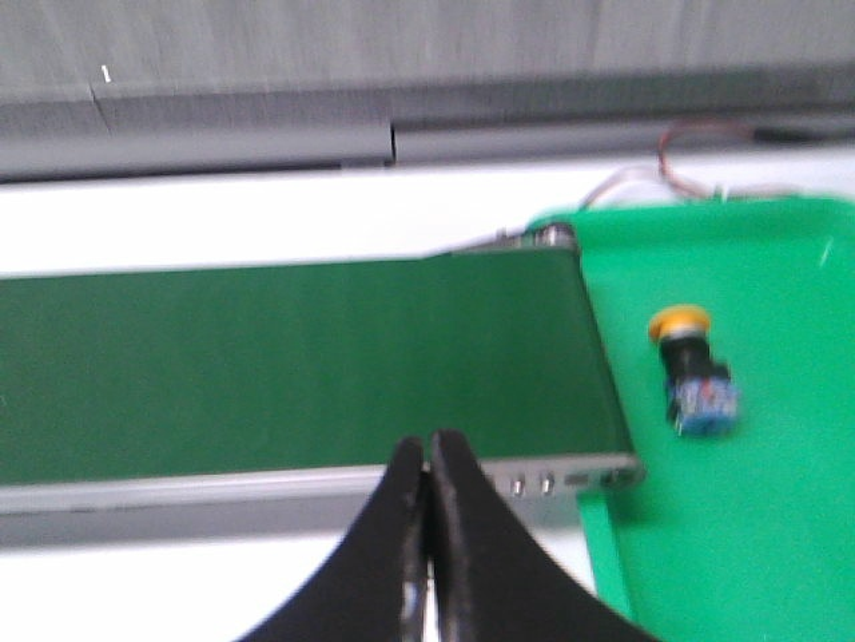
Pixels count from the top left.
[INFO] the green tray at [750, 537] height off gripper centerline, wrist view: Down 16.1 cm.
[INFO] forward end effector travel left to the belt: 21.7 cm.
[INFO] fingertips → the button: 30.4 cm.
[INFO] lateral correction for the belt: Left.
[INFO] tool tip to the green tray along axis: 18.3 cm.
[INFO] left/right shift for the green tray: Right 16.4 cm.
